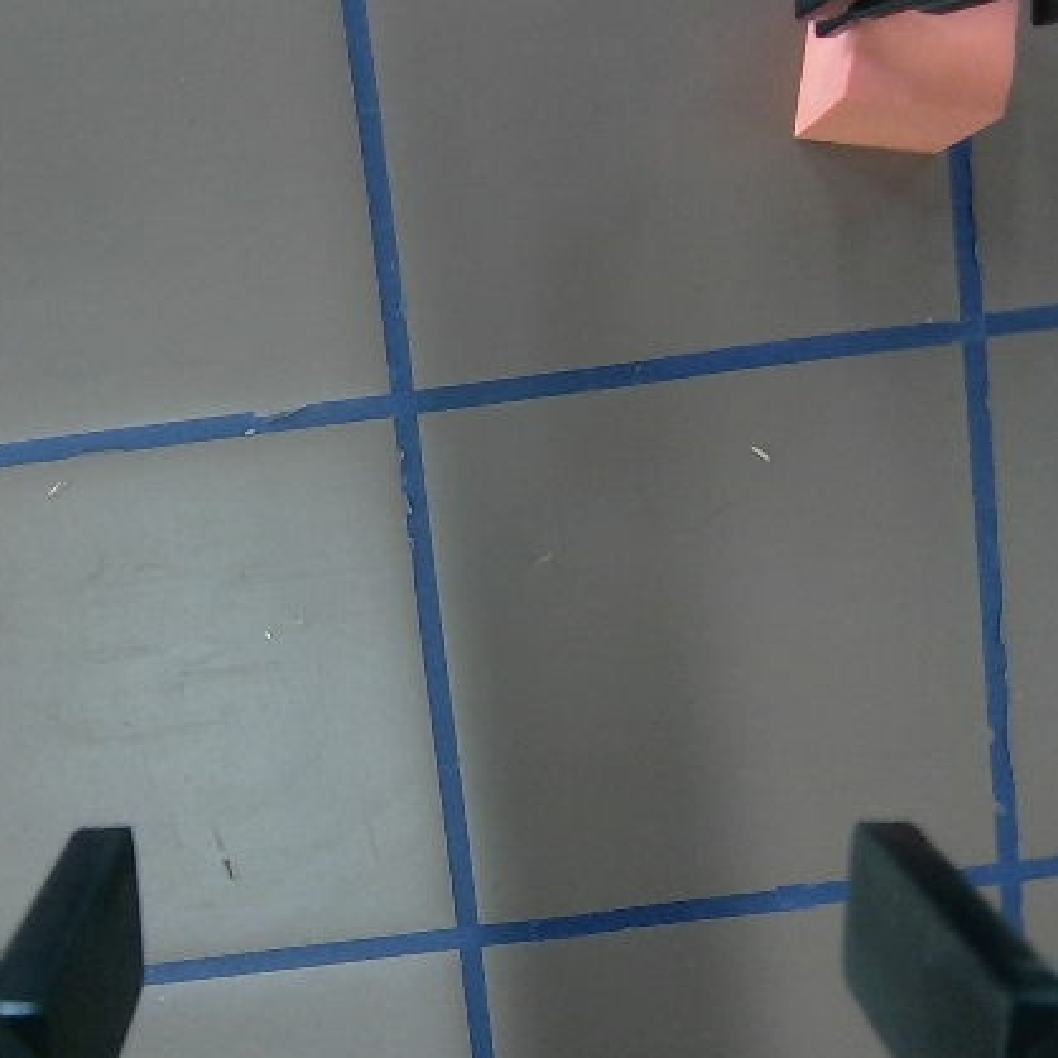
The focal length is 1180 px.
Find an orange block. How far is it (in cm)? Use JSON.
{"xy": [910, 82], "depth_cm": 42.1}
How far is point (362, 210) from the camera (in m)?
0.488
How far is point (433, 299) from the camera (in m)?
0.492
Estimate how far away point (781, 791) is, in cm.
51.5
